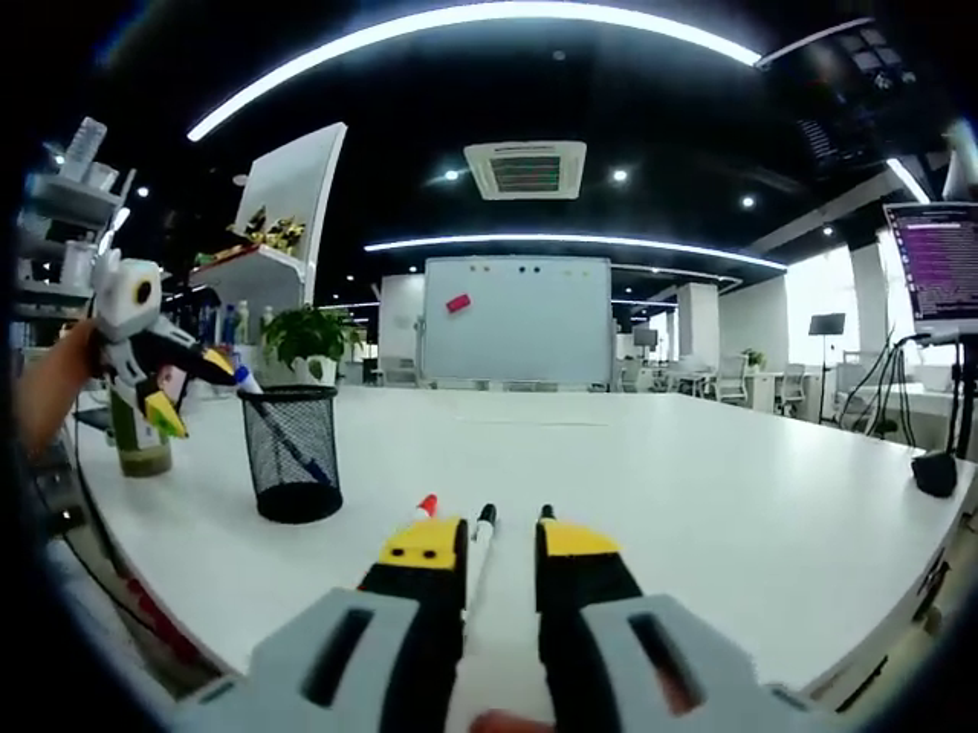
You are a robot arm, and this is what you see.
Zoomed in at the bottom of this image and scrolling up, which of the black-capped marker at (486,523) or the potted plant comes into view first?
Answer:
The black-capped marker.
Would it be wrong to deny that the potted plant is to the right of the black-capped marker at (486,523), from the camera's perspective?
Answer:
No.
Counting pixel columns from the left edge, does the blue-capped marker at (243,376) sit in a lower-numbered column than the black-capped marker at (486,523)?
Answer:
Yes.
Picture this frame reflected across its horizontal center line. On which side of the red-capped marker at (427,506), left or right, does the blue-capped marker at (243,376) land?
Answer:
Left.
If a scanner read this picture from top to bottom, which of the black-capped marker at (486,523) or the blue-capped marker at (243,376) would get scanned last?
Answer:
The black-capped marker.
